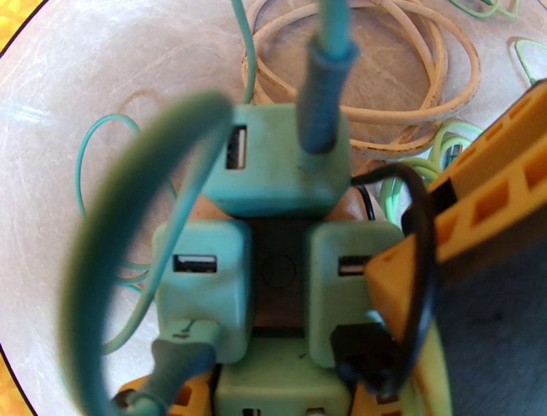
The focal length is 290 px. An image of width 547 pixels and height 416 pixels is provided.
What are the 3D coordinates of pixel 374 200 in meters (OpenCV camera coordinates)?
(0.048, -0.009, 0.138)

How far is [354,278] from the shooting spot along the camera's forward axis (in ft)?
0.235

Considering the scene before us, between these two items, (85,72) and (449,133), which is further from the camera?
(85,72)

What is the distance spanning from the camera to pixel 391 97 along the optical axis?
136 mm

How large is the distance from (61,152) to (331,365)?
0.227 metres

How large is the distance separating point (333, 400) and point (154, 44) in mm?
215

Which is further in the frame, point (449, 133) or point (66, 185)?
point (66, 185)

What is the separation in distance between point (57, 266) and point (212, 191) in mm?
199

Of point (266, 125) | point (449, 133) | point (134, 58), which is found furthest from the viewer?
point (134, 58)

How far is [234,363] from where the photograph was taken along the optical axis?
80 mm

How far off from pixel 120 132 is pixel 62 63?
126mm

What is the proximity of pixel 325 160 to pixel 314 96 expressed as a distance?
0.065ft

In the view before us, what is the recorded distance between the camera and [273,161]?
6.8 centimetres

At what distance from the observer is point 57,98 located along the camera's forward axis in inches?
6.70

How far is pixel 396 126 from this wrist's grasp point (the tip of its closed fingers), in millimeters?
124

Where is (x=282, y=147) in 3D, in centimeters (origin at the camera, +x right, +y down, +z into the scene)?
(0.1, -1.7, 6.8)

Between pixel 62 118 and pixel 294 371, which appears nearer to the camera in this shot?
pixel 294 371

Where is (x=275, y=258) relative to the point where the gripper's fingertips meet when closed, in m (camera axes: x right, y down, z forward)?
(-0.003, -0.033, 0.022)

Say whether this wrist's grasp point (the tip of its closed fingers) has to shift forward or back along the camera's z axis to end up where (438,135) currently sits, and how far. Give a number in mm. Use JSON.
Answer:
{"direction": "forward", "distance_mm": 32}

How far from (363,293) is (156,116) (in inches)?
5.97

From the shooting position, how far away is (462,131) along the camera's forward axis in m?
0.129

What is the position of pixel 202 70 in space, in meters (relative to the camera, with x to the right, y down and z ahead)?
(-0.044, -0.088, 0.150)

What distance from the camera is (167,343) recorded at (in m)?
0.063

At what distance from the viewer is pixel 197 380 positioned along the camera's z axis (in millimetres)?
68

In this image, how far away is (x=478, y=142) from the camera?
63mm

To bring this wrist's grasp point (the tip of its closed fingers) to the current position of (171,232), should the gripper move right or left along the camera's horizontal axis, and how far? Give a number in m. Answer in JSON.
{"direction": "left", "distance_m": 0.030}

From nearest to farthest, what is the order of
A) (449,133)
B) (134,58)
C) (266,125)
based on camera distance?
(266,125), (449,133), (134,58)
